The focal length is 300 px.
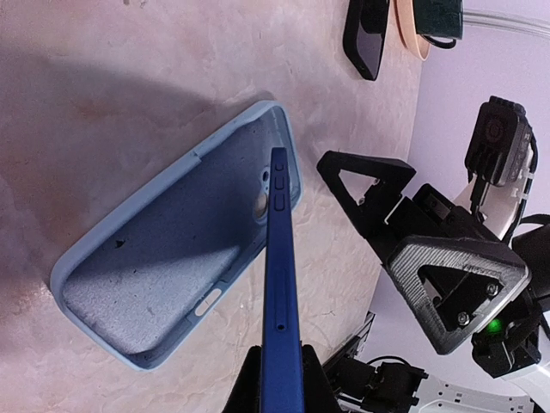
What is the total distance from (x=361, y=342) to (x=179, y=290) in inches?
22.32

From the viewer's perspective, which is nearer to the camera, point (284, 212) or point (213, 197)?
point (284, 212)

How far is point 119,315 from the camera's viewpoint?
116mm

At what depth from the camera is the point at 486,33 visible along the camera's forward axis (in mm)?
510

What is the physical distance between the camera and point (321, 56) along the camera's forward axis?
0.209m

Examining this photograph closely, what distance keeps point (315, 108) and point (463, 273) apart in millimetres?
153

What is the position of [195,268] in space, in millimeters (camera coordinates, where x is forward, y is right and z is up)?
(151, -41, -32)

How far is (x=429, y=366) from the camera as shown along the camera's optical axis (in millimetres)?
566

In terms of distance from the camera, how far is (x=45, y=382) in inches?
3.47

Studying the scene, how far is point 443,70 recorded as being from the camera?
0.576 m

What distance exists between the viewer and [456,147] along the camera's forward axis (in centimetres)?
55.8

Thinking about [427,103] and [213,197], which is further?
[427,103]

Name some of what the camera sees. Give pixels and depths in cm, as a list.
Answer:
- table [129, 86]: 10.1 cm
- phone [280, 284]: 6.9 cm
- open case [146, 267]: 12.5 cm

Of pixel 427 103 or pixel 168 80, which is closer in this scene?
pixel 168 80

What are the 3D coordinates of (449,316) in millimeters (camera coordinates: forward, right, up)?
(133, 90, -57)

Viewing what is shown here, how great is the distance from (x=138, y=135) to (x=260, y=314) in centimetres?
16.1

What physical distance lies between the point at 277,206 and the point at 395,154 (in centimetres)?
41.3

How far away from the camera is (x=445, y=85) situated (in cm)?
57.3
